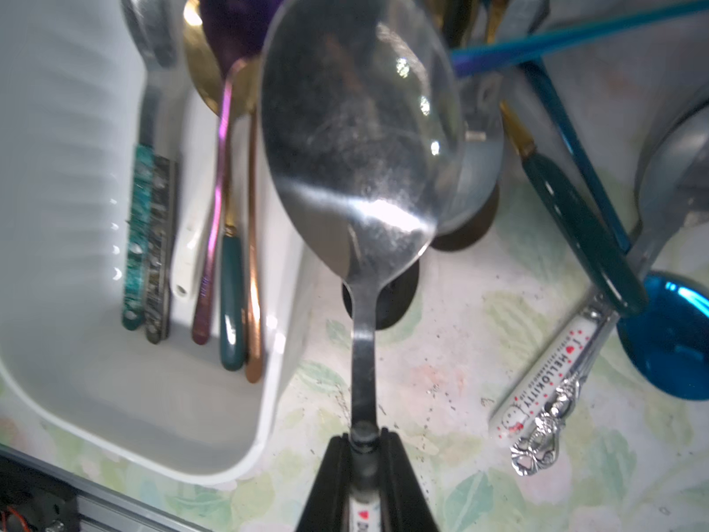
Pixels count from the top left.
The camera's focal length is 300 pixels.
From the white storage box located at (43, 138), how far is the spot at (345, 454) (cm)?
Straight line: 20.6 cm.

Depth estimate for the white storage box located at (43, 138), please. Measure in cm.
It's roughly 15.6 cm from the lens.

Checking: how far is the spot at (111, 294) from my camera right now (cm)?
Close to 19.6 cm.

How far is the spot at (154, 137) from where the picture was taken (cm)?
It's about 16.6 cm away.

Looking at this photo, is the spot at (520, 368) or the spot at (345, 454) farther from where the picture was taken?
The spot at (520, 368) is further away.

